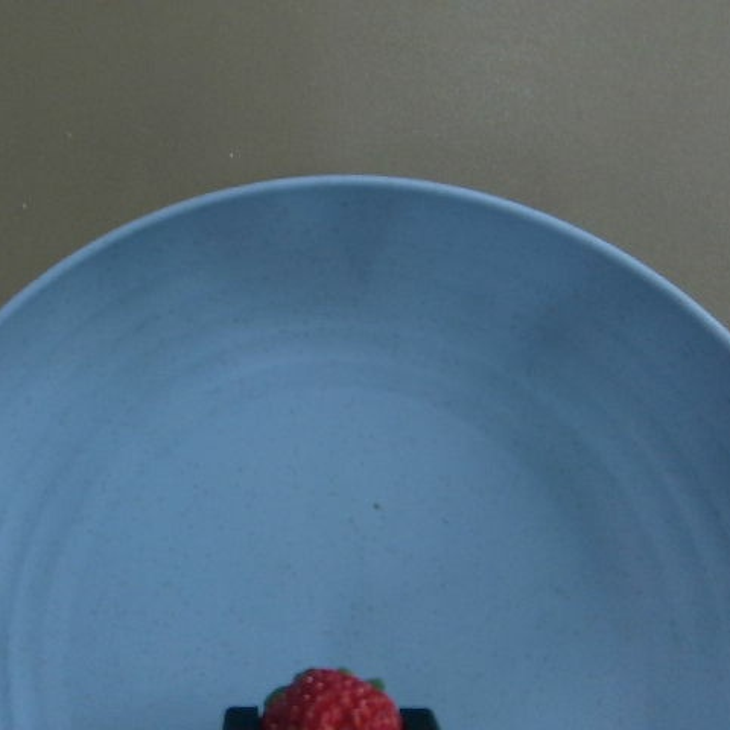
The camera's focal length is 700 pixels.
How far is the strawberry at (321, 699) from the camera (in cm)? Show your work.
Physical size: about 2.2 cm
Edges: (266, 699), (391, 699)
Size in the image = 391 - 266 = 125 px
Depth = focal length * physical size / size in the image = 700 * 2.2 / 125 = 12.3 cm
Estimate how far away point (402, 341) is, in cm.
17.8
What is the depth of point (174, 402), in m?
0.182
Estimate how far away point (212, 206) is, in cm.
16.1
